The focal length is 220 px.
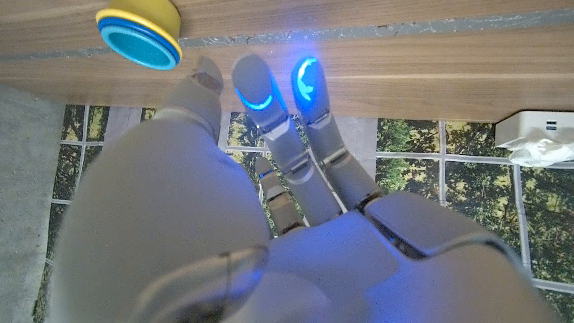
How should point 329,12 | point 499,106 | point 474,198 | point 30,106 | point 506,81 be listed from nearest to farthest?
1. point 329,12
2. point 506,81
3. point 499,106
4. point 474,198
5. point 30,106

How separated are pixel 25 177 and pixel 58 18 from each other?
0.730 m

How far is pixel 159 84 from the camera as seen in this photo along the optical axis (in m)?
0.511

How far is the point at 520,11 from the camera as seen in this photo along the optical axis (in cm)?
21.3

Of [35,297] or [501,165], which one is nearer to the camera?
[501,165]

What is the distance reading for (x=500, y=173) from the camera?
16.42 inches

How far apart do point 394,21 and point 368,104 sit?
0.204m

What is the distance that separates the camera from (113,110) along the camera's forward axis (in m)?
0.768

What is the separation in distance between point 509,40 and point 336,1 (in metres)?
0.193

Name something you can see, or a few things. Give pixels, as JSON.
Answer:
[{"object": "white power strip", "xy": [559, 132]}]

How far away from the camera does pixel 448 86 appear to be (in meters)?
0.344

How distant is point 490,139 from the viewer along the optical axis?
1.418ft

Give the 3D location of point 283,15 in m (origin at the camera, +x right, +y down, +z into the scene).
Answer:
(-0.004, -0.152, 0.262)

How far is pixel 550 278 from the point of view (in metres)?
0.363

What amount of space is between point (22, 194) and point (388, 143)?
3.744 ft

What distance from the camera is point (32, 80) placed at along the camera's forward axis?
2.032 feet

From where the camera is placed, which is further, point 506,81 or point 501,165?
point 501,165

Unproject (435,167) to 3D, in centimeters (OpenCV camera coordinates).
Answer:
(29.8, 1.2, 44.7)
